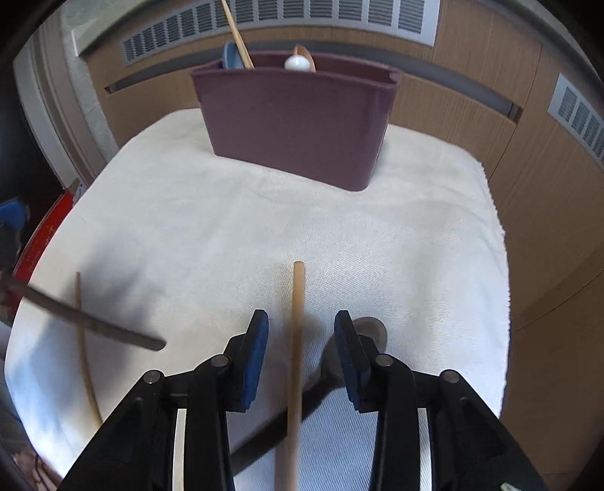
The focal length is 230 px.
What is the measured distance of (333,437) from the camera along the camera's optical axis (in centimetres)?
11.3

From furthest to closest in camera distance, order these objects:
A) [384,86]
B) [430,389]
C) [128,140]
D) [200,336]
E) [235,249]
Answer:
[128,140] → [235,249] → [200,336] → [384,86] → [430,389]

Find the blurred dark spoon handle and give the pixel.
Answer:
(98,325)

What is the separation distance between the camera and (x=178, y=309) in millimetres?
160

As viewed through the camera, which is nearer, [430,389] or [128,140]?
[430,389]

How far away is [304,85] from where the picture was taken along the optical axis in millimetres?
132

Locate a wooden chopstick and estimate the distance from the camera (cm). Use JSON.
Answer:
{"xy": [296, 354], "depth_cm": 13.3}

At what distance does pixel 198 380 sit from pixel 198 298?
109 mm

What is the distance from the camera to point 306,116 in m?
0.15

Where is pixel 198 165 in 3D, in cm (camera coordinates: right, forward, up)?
(-12.0, 23.8, 10.4)

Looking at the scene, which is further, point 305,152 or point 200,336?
point 305,152

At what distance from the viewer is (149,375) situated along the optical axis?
0.07m

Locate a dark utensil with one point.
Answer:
(371, 330)

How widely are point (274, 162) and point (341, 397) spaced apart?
20.7 cm

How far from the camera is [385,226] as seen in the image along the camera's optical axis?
189 mm

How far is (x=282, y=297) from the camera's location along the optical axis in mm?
163

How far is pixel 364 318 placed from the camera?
0.497 feet

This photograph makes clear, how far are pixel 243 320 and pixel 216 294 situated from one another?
3.0 cm

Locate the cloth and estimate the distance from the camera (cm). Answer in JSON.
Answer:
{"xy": [264, 226], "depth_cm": 19.3}

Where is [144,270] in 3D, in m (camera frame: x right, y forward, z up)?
(-0.144, 0.178, -0.013)
